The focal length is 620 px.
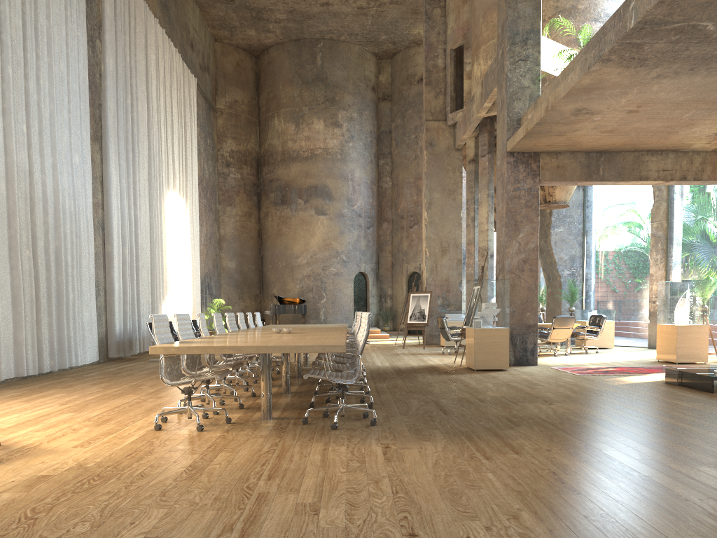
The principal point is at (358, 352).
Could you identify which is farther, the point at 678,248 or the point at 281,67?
the point at 678,248

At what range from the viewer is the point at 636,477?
3.79 metres

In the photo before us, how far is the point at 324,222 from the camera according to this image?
2433 centimetres

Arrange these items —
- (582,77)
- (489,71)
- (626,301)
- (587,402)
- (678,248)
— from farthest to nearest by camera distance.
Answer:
(626,301) > (678,248) > (489,71) > (582,77) > (587,402)

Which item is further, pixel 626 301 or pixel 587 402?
pixel 626 301

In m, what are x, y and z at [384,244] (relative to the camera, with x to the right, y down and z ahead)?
(1.12, -4.60, 26.36)

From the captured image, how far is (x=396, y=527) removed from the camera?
2.95 m

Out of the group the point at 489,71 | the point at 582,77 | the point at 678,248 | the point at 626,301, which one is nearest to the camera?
the point at 582,77

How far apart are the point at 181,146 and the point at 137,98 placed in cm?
374

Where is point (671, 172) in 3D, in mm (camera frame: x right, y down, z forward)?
(5654, -3239, 11104)

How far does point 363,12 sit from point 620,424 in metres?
20.7

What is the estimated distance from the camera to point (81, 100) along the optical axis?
11502 mm

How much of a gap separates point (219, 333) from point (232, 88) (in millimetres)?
19619

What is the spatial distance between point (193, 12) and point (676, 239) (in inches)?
904

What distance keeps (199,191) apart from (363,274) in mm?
7474

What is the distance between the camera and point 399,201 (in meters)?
25.6

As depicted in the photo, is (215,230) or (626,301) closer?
(215,230)

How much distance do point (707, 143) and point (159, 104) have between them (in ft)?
42.6

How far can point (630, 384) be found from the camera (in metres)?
8.36

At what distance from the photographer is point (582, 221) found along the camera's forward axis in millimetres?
17549

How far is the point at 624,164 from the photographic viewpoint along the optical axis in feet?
36.4

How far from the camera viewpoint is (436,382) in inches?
350

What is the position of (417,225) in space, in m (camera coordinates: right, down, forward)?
(2.40, -5.14, 24.92)
